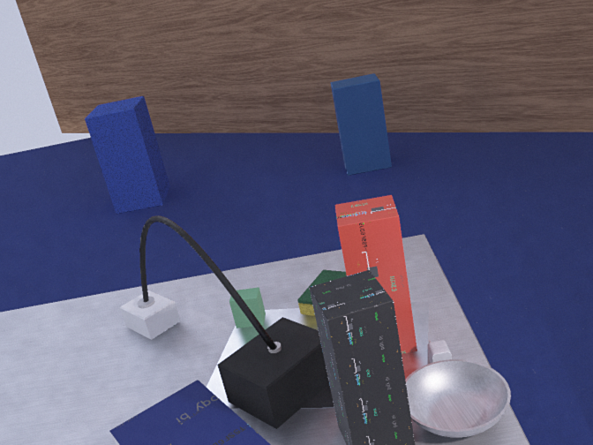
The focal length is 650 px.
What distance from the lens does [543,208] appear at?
105.44 inches

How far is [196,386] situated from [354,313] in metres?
0.315

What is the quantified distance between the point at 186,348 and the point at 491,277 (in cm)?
154.7

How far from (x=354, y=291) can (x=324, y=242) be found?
211.0 centimetres

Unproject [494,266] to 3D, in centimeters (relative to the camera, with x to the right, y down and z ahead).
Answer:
(70.9, 15.6, 234.8)

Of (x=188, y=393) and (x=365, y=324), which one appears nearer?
(x=365, y=324)

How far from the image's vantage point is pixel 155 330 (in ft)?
3.371

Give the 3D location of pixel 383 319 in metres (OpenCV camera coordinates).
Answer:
(0.086, 0.096, 0.645)

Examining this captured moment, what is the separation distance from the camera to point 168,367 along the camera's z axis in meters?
0.951

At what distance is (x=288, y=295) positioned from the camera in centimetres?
107.4

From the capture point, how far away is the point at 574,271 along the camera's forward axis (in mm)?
2222

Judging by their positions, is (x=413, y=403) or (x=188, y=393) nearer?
(x=413, y=403)

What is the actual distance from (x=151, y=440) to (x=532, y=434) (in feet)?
3.782

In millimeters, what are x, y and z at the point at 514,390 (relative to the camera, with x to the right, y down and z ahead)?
(583, 451, 1759)

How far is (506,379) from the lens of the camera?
1.804 meters

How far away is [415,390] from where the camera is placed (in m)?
0.779

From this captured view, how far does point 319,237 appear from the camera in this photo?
2.834 metres

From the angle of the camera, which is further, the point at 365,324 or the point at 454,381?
the point at 454,381

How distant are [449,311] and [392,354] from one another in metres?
0.311

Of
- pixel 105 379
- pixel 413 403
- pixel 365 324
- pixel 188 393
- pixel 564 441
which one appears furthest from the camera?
pixel 564 441

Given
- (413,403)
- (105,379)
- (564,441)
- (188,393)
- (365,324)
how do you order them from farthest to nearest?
(564,441) → (105,379) → (188,393) → (413,403) → (365,324)

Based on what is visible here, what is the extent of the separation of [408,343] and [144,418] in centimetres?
35.5

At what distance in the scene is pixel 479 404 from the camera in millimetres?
759
